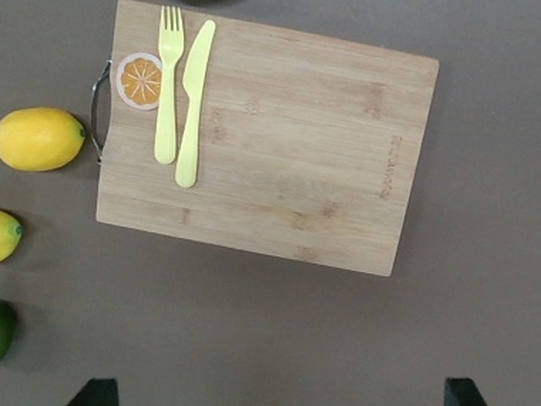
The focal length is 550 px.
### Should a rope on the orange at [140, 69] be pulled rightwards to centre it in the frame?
yes

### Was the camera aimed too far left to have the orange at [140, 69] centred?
no

